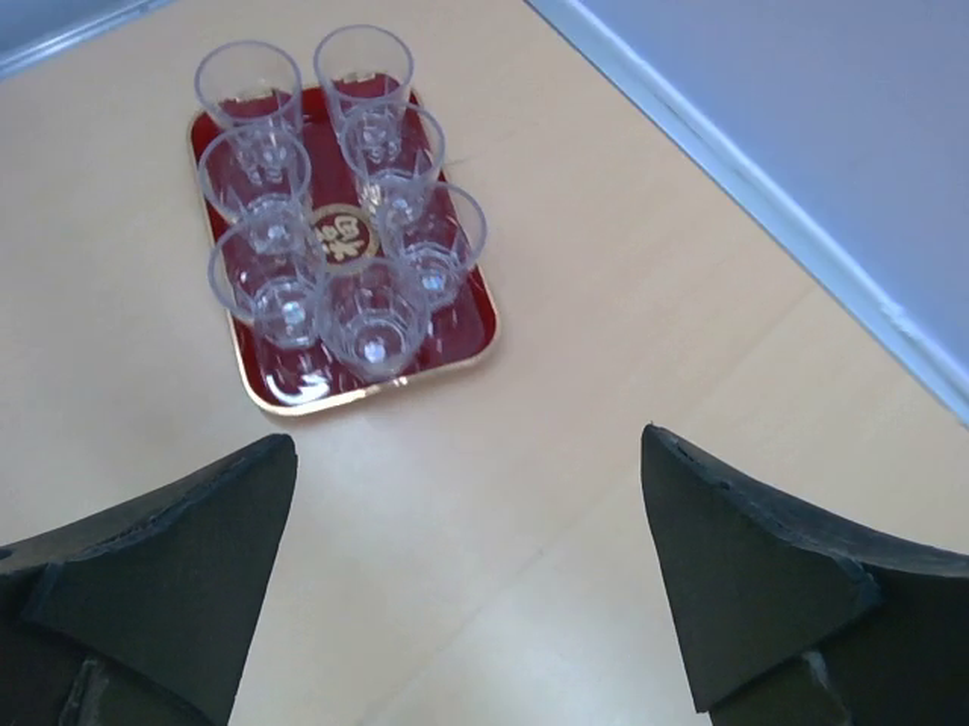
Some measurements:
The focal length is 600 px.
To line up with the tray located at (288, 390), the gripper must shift left.
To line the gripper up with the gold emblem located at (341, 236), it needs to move 9.5 cm left.
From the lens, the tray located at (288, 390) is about 37.3 cm away.
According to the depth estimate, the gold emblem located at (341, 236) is 41.6 cm from the camera.
